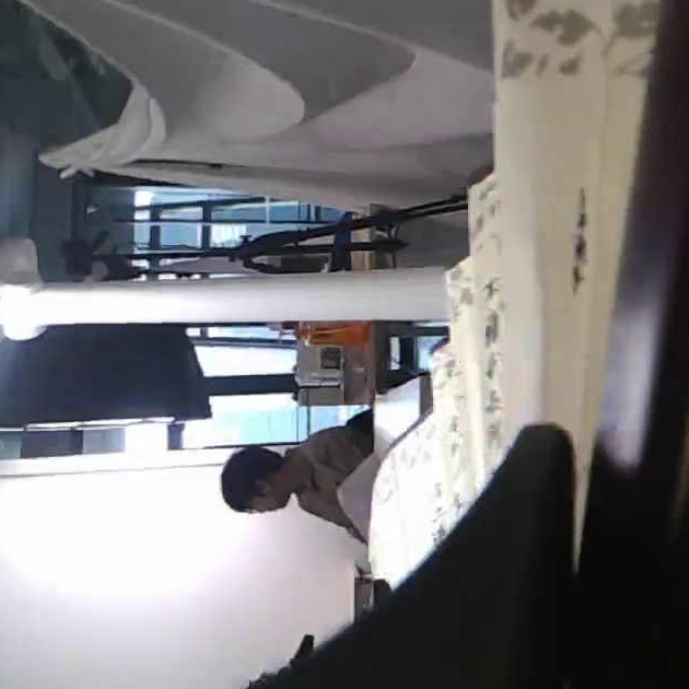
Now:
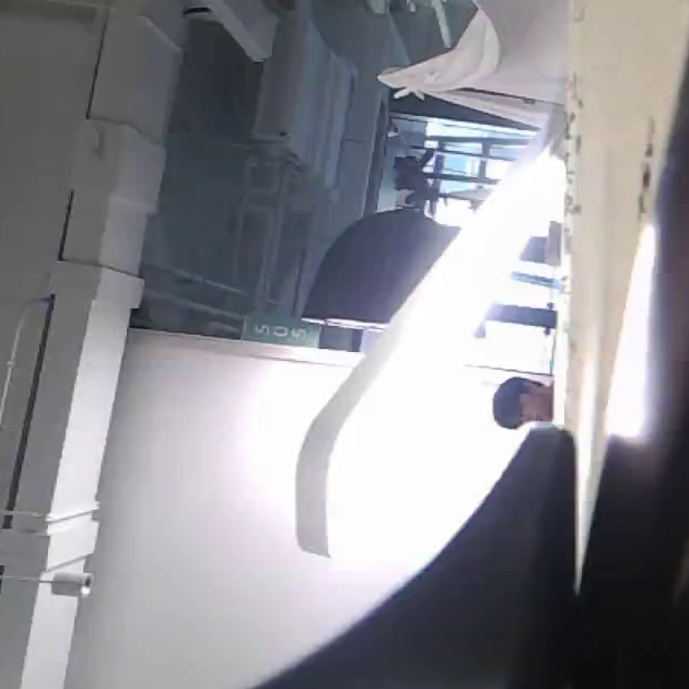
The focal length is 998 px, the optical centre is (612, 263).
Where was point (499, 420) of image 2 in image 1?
[233, 499]
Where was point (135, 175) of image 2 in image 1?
out of view
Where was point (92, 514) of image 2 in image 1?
out of view
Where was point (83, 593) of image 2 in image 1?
out of view
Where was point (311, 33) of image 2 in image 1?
out of view
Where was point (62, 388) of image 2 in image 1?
out of view
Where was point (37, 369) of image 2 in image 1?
out of view
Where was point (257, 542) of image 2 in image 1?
out of view
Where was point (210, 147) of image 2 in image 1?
out of view
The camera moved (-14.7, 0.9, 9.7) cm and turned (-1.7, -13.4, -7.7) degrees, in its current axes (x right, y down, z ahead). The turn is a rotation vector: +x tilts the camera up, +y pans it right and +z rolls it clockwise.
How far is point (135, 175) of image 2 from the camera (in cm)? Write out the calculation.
In image 1: out of view, so can't triangulate
Depth by eye ≈ 423.8 cm
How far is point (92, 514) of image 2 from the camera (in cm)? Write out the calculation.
In image 1: out of view, so can't triangulate
Depth by eye ≈ 401.2 cm
